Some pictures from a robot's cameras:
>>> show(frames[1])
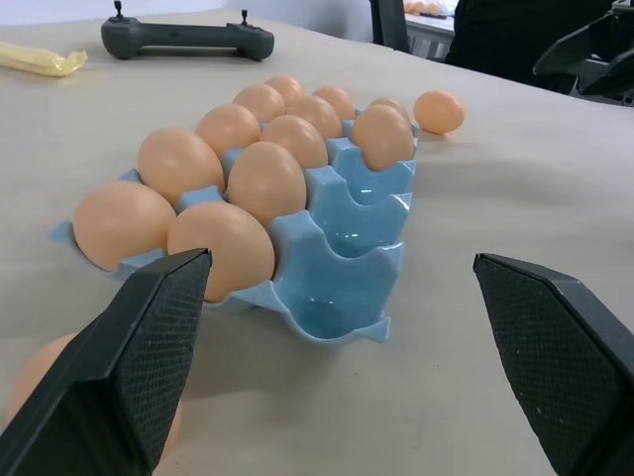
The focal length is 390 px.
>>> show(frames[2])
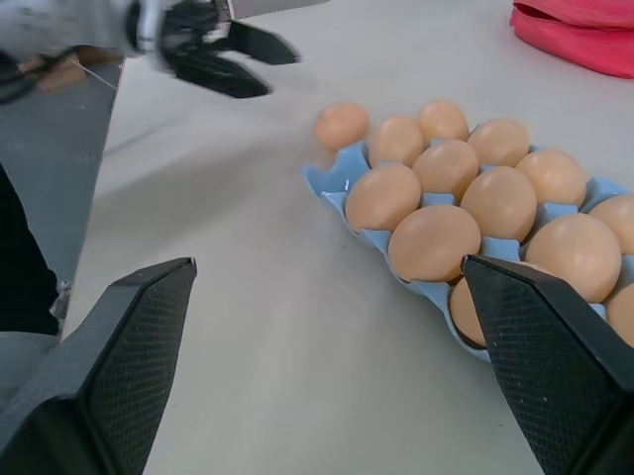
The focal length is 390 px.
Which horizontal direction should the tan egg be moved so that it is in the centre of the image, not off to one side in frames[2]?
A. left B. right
A
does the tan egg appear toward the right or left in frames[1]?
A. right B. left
B
